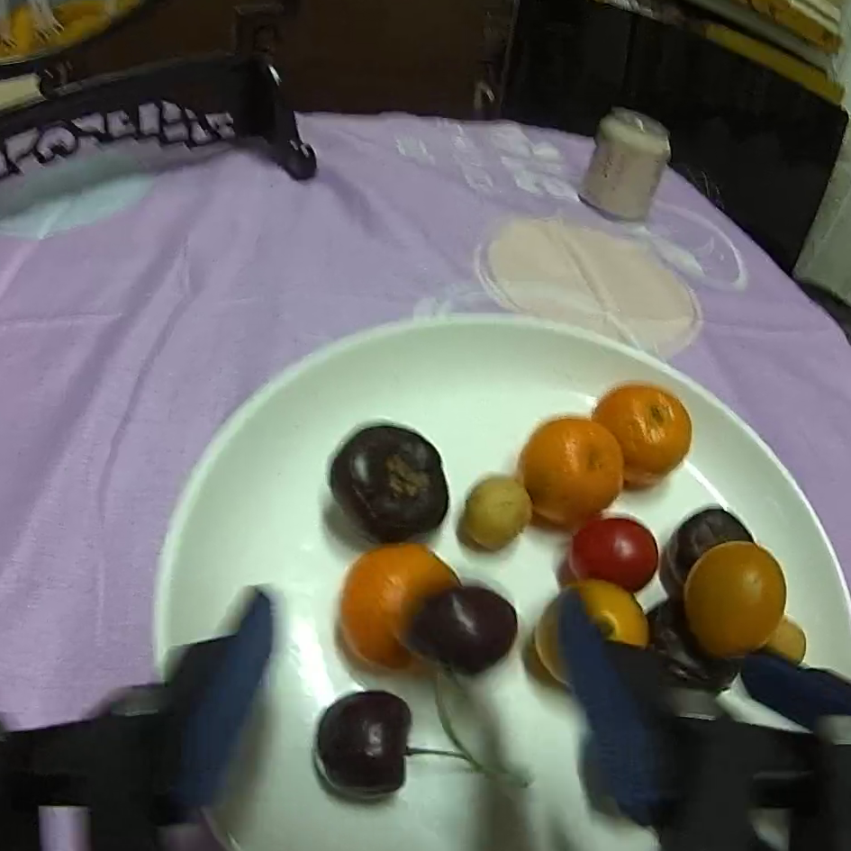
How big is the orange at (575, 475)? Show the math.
True size ~ 3.8 cm
Edges: (550, 419), (593, 516)
Apparent size = sqrt((593 - 550)**2 + (516 - 419)**2) = 106 px
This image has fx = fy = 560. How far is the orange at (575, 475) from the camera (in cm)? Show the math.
Distance = focal length * true size / apparent size = 560 * 3.8 / 106 = 20.1 cm
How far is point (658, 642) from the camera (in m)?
0.160
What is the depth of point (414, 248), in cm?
33.9
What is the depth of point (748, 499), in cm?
21.5
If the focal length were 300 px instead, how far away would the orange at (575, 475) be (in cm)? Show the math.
Distance = focal length * true size / apparent size = 300 * 3.8 / 106 = 10.8 cm
